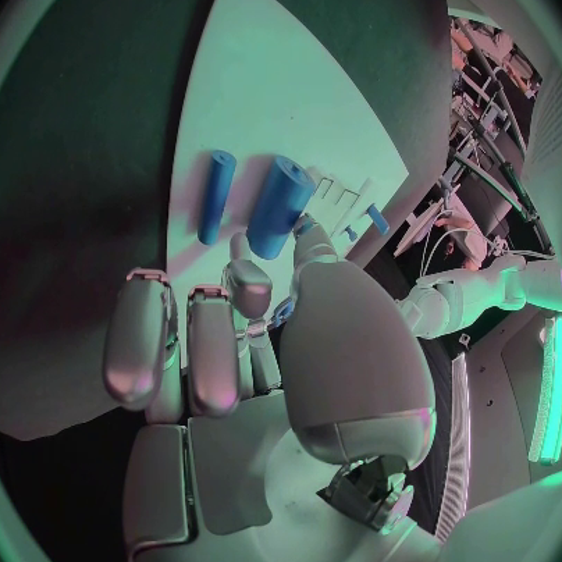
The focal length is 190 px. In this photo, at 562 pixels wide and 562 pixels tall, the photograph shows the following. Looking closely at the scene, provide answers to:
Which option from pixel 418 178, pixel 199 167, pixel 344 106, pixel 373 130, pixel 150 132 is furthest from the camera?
pixel 418 178

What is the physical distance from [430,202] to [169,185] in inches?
73.87

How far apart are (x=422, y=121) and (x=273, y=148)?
25.6cm

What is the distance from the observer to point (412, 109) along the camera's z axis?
15.9cm

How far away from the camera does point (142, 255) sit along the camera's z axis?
10.9cm

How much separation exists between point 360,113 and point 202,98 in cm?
12.8

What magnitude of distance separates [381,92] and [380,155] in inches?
2.93

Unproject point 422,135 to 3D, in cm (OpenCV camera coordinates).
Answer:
(23.1, -19.3, 21.9)

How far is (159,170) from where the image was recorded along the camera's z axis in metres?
0.082

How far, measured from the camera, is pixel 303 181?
0.111 meters

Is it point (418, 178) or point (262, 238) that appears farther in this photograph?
point (418, 178)

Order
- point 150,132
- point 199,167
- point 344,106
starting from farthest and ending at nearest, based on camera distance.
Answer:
1. point 344,106
2. point 199,167
3. point 150,132

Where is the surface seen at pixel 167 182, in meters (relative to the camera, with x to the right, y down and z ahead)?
(-0.065, -0.045, 0.090)

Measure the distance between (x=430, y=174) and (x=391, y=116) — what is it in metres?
0.417

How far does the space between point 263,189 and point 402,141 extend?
0.725 feet

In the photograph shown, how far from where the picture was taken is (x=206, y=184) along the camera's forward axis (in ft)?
0.337

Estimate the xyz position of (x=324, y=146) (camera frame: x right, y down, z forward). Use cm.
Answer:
(3.5, -8.7, 13.4)

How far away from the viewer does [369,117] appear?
13.4cm

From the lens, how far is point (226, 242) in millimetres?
150

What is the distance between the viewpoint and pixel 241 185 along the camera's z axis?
119 mm

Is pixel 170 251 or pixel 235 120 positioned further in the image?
pixel 170 251

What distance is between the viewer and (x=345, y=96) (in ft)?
0.352
